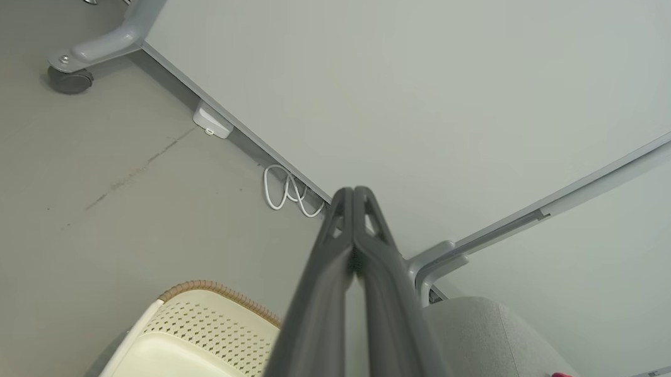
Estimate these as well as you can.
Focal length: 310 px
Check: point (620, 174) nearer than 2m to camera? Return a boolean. true
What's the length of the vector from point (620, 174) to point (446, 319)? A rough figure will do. Just about 0.56m.
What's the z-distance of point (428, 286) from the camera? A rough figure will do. It's about 1.00m away.
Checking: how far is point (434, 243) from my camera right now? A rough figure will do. I'd say 0.92m.
